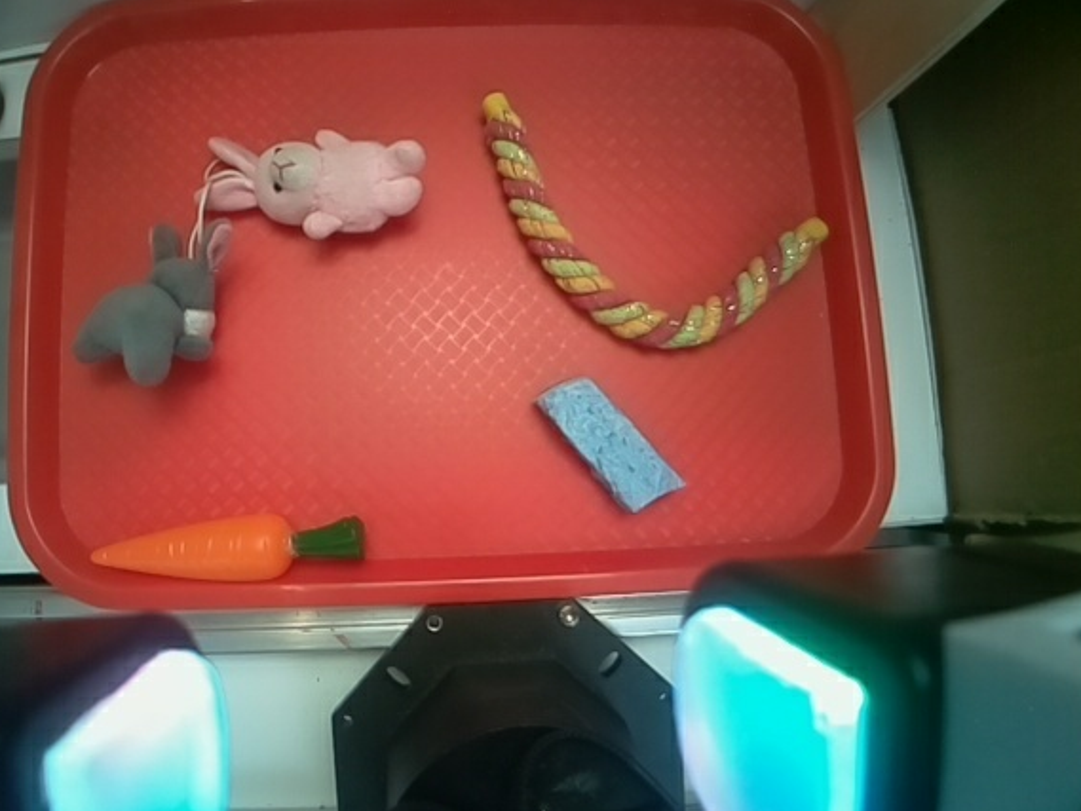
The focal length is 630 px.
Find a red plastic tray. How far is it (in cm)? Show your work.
Pixel: (451, 25)
Endpoints: (12, 303), (872, 276)
Apparent size = √((872 − 12)² + (303 − 276)²) = 860 px
Actual size ≈ 42.4 cm
Depth = focal length × actual size ÷ apparent size = 630 × 42.4 ÷ 860 = 31.1 cm
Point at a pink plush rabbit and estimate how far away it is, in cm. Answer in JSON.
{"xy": [322, 177], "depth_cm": 28.0}
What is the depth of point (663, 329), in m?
0.29
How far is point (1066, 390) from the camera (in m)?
0.25
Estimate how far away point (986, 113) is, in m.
0.27
